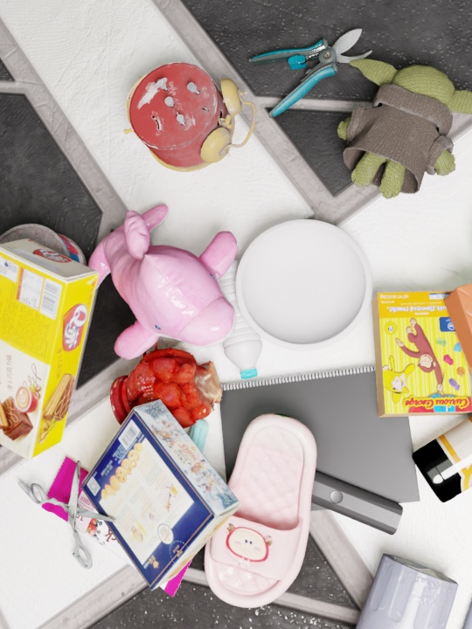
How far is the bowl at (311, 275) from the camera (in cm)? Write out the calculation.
Edges: (235, 282), (371, 282)
Real size across the view ≈ 15.1 cm
Apparent size = 371 - 235 = 136 px
Focal length ≈ 800 px
Depth = focal length × real size / apparent size = 800 × 15.1 / 136 = 88.8 cm
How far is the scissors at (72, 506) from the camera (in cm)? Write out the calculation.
Edges: (21, 480), (88, 568)
Real size across the view ≈ 12.6 cm
Apparent size = √((88 - 21)² + (568 - 480)²) = 111 px
Depth = focal length × real size / apparent size = 800 × 12.6 / 111 = 90.8 cm
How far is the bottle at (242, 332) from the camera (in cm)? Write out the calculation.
Edges: (221, 276), (251, 378)
Real size across the view ≈ 12.2 cm
Apparent size = √((251 - 221)² + (378 - 276)²) = 106 px
Depth = focal length × real size / apparent size = 800 × 12.2 / 106 = 92.1 cm
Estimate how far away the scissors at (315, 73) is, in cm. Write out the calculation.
Edges: (270, 115), (361, 29)
Real size across the view ≈ 15.1 cm
Apparent size = √((361 - 270)² + (115 - 29)²) = 125 px
Depth = focal length × real size / apparent size = 800 × 15.1 / 125 = 96.6 cm
